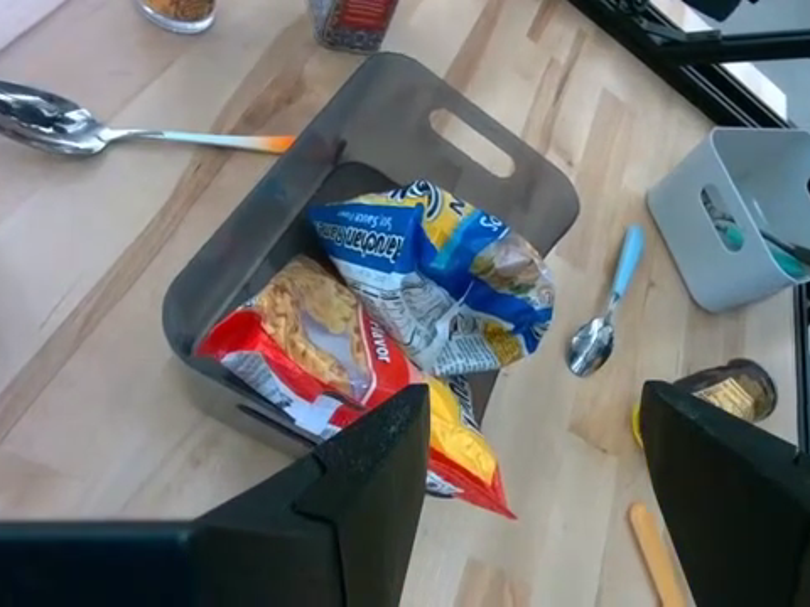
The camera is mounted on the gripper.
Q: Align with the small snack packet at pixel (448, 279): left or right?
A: left
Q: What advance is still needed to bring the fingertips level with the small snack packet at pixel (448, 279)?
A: around 11.6 cm
